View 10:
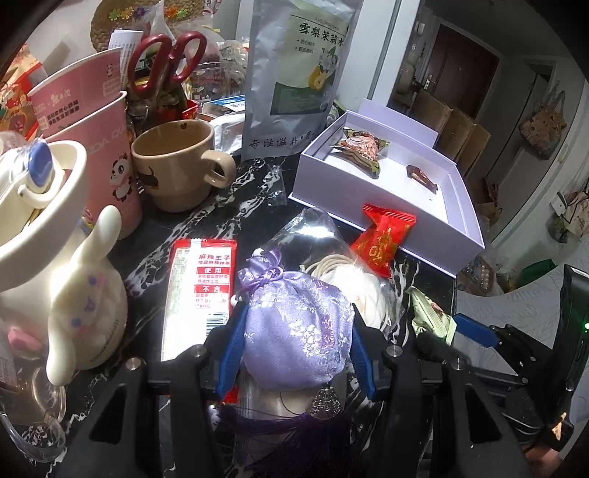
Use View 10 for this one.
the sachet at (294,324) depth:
9.5 cm
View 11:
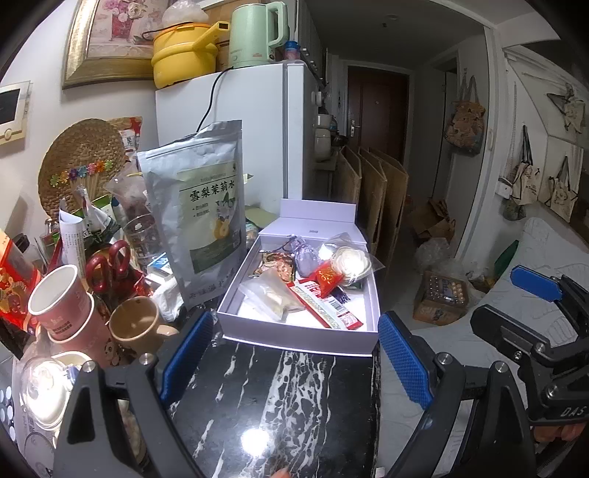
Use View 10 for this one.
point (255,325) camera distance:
9.9 cm
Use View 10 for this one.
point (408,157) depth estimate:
34.1 cm
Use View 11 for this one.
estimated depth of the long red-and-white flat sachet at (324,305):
35.2 cm
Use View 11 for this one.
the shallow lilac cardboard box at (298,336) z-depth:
28.1 cm
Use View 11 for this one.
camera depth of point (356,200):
61.9 cm
